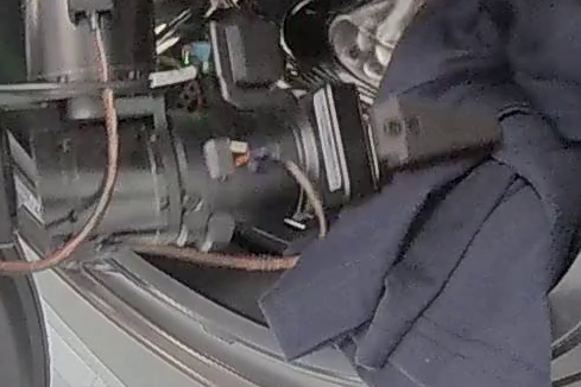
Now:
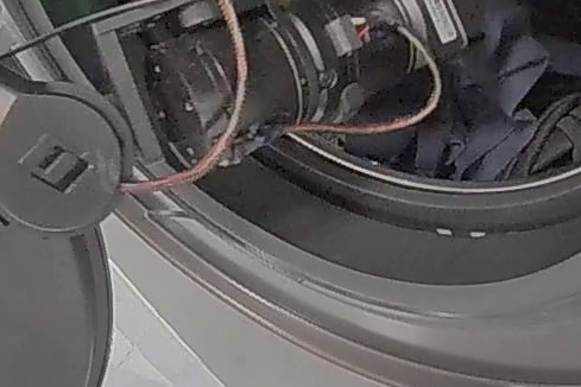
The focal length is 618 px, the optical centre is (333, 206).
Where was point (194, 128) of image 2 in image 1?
moved
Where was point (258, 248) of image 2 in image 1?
[191, 309]
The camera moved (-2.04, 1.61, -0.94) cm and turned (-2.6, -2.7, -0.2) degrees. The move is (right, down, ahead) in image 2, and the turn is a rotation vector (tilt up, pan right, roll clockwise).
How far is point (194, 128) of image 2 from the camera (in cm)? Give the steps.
Match in image 1: it moved, so can't triangulate
Depth by eye ≈ 23.2 cm
